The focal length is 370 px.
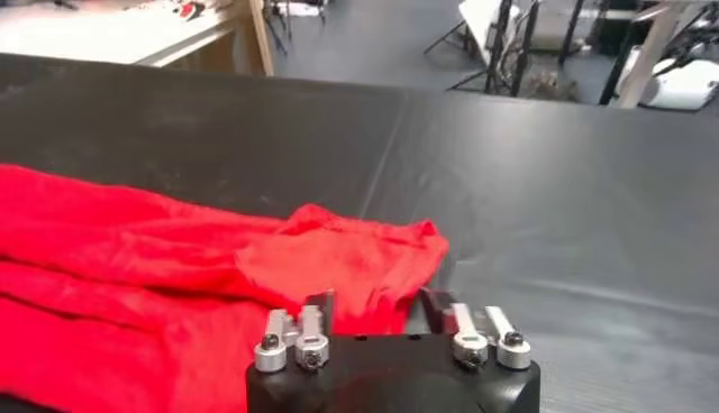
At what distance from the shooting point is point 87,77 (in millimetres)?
680

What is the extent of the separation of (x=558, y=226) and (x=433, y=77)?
8.829ft

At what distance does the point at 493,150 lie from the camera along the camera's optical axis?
0.459 meters

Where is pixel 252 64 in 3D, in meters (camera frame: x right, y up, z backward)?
(-0.379, 0.512, -1.272)

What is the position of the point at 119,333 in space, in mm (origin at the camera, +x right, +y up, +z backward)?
(-177, -89, -267)

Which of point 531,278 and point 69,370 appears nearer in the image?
point 69,370

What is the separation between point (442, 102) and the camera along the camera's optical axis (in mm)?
562

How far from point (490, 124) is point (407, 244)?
0.940ft

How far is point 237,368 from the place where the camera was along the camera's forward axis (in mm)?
258

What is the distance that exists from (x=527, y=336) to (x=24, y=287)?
1.278ft

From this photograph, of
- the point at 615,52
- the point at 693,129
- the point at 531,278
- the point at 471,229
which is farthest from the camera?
the point at 615,52

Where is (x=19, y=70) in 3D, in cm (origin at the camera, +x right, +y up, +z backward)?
(-66.9, 27.8, -71.7)

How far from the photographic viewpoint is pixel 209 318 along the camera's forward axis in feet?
0.883

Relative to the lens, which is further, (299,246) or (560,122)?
(560,122)

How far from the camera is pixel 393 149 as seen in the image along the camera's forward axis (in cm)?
46.7

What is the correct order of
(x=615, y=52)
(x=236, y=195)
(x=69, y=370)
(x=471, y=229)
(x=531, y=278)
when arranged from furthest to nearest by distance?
(x=615, y=52) > (x=236, y=195) > (x=471, y=229) > (x=531, y=278) > (x=69, y=370)

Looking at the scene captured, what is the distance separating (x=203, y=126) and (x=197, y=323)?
0.349m

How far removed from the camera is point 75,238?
0.310 metres

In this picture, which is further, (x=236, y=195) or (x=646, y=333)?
(x=236, y=195)

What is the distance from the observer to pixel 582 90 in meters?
2.559

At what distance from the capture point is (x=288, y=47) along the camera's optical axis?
347.1 cm

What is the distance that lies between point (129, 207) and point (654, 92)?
2828mm

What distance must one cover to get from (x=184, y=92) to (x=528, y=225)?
22.42 inches
